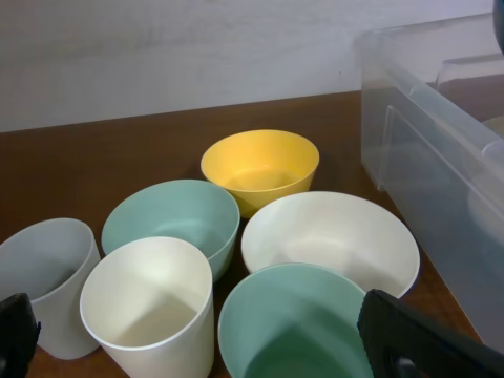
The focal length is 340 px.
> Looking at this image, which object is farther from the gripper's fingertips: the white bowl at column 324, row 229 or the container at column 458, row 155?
the white bowl
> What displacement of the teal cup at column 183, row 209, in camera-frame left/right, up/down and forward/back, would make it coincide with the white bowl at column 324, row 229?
right 0.125 metres, then down 0.014 metres, then back 0.051 metres
